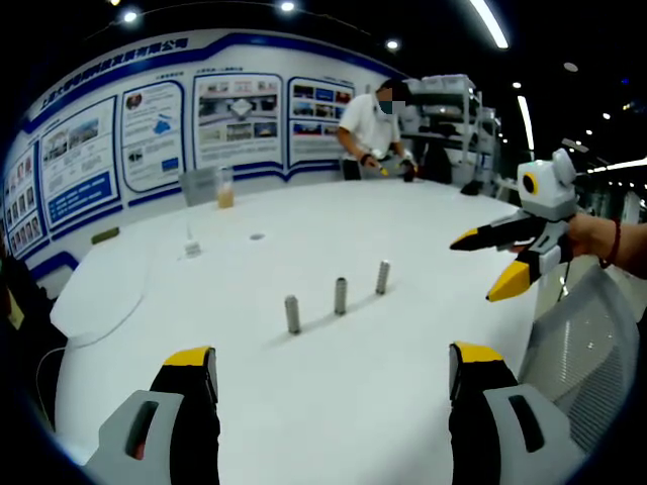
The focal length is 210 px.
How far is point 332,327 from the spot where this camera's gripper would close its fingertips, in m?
0.164

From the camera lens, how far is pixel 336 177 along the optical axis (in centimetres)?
273.4

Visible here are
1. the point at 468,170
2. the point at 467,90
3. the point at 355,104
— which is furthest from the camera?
the point at 468,170

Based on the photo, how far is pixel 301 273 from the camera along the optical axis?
0.392 m

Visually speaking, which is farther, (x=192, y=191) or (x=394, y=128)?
(x=394, y=128)

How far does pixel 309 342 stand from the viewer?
249 millimetres

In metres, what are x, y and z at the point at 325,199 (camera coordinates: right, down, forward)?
(-0.016, -0.207, 0.909)

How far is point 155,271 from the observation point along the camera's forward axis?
37.2 centimetres

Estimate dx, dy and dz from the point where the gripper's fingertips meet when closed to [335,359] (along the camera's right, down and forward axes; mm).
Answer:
(4, 71, 110)

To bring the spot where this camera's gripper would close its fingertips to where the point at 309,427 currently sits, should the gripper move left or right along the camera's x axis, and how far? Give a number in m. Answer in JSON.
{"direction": "left", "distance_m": 0.021}

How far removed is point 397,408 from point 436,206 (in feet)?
2.902

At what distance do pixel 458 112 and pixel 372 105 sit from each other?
8.633 feet

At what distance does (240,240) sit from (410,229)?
1.565 feet

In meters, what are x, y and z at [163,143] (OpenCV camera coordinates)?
(-1.538, -0.964, 1.372)

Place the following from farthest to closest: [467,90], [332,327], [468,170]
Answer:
[468,170] → [467,90] → [332,327]

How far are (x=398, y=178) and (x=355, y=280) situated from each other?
1.537m

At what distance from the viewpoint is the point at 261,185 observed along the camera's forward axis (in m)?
2.203

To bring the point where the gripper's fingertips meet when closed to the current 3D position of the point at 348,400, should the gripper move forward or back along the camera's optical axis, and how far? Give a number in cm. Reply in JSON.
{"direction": "forward", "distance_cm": 6.0}

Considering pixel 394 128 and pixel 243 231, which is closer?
pixel 243 231

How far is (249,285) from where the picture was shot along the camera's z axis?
0.352m

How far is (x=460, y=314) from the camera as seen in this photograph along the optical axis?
0.278 metres

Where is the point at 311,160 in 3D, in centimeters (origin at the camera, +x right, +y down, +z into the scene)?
(-20.2, -105.1, 242.1)

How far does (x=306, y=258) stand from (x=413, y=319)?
0.249 metres

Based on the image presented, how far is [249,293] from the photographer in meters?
0.334

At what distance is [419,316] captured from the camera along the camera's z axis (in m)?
0.283

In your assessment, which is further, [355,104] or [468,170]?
[468,170]

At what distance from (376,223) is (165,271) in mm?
586
